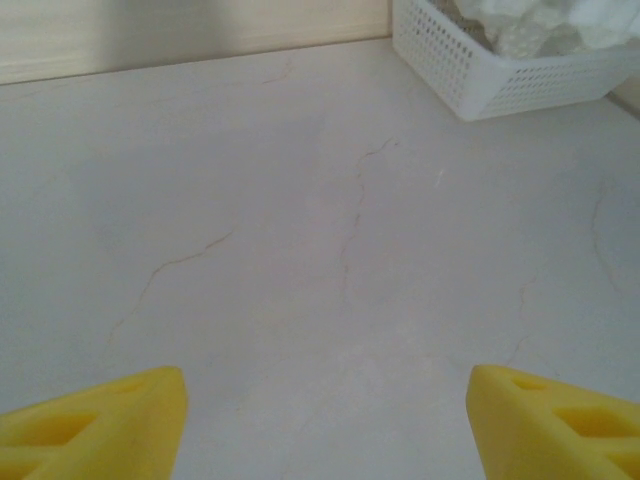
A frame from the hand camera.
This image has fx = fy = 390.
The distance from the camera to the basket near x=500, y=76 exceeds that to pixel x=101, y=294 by 122mm.
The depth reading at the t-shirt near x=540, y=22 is 396mm.
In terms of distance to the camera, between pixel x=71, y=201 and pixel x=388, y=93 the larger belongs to pixel x=388, y=93.
